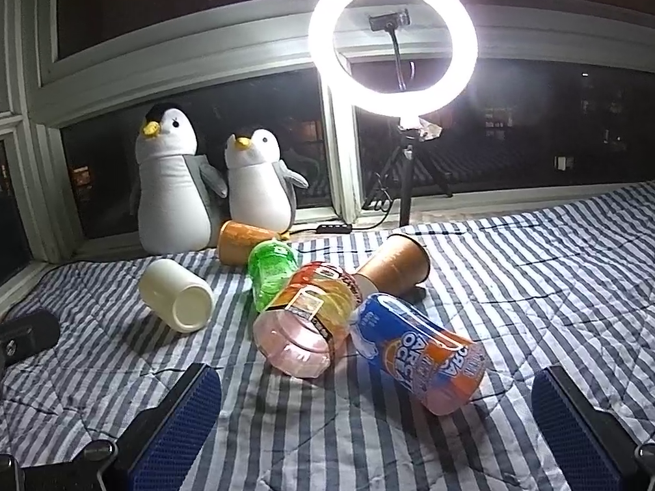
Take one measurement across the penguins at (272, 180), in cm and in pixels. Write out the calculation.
Real size ≈ 14.2 cm
Edges: (228, 185), (303, 177)
Size in the image = √((303 − 228)² + (185 − 177)²) = 75 px
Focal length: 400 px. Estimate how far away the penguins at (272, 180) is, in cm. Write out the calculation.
Distance = focal length × real size ÷ size in the image = 400 × 14.2 ÷ 75 = 75.7 cm
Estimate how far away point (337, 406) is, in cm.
34.1
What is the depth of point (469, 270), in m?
0.554
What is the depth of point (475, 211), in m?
0.797
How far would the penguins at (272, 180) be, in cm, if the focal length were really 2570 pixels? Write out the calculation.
Distance = focal length × real size ÷ size in the image = 2570 × 14.2 ÷ 75 = 486.6 cm
